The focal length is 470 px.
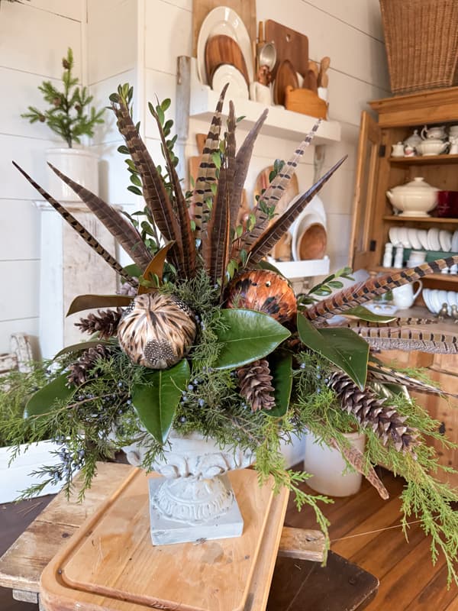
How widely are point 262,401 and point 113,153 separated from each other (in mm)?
1484

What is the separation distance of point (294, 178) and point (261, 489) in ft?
5.47

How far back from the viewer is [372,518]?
6.54 ft

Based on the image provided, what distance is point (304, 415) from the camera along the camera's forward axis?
616mm

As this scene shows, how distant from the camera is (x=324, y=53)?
7.57ft

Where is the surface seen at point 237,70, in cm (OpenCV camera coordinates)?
(3, -92, 186)

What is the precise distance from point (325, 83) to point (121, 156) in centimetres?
110

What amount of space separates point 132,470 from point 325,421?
1.83ft

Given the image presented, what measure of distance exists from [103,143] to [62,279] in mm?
565

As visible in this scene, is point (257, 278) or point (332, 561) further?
point (332, 561)

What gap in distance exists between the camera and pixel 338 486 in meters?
2.12

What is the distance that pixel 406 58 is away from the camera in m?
2.29

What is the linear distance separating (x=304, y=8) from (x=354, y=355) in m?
2.18

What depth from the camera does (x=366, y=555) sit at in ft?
5.81

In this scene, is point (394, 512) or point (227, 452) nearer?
point (227, 452)

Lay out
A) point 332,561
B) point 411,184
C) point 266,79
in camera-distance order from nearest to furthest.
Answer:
point 332,561
point 266,79
point 411,184

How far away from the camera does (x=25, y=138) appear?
175cm

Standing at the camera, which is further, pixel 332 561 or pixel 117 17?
pixel 117 17

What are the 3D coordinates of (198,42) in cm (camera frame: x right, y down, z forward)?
(-11, -97, 176)

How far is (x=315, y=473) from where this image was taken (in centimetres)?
218

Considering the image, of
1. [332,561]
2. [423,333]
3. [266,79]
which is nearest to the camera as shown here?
[423,333]

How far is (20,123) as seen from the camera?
5.67ft

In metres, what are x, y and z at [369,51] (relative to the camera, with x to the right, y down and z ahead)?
(0.75, -1.37, 2.56)
